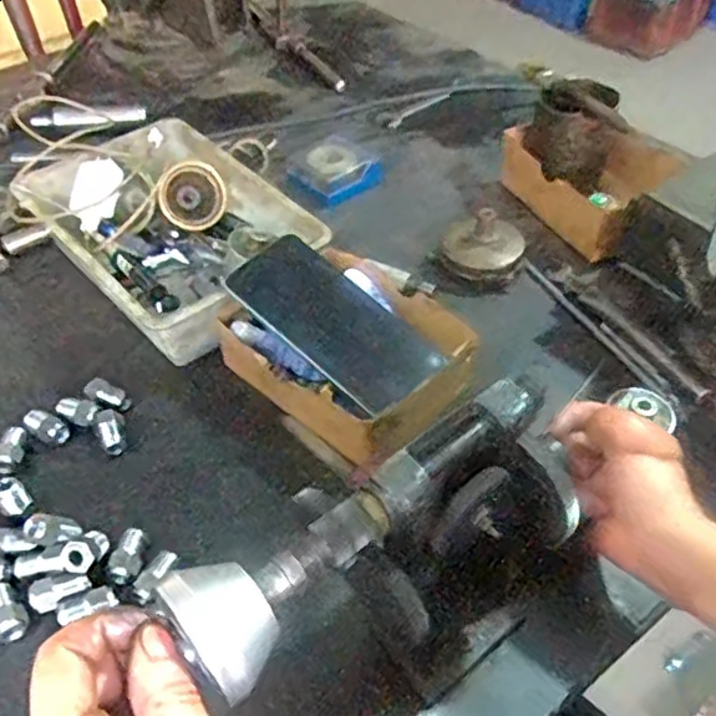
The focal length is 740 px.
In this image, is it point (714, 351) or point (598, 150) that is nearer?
point (714, 351)

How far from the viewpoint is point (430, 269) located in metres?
0.661

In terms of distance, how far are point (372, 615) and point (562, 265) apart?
0.379 meters

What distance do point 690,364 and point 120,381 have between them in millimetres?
444

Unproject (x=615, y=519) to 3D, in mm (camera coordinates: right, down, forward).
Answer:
(148, 93, 420)

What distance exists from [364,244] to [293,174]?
11.7 cm

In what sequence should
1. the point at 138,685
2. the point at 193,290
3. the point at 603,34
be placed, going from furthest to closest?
the point at 603,34
the point at 193,290
the point at 138,685

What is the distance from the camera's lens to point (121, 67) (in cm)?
96.8

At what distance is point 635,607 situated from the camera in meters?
0.460

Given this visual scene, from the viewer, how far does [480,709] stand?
414mm

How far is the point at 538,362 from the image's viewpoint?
1.992ft

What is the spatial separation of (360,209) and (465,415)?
424 millimetres

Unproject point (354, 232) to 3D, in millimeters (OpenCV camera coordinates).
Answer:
(-4, -124, 727)

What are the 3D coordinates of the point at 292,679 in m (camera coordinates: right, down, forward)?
(-0.037, 0.178, 0.404)

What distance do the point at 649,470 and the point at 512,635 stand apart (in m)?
0.128

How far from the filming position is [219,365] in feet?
1.915

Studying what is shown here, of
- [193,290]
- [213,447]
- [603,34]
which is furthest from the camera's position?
[603,34]

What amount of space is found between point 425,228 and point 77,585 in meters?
0.463

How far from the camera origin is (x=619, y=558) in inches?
16.63

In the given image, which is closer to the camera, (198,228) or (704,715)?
(198,228)

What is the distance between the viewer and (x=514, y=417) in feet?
1.113

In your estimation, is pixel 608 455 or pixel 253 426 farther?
pixel 253 426

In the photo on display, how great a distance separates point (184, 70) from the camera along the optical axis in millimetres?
964
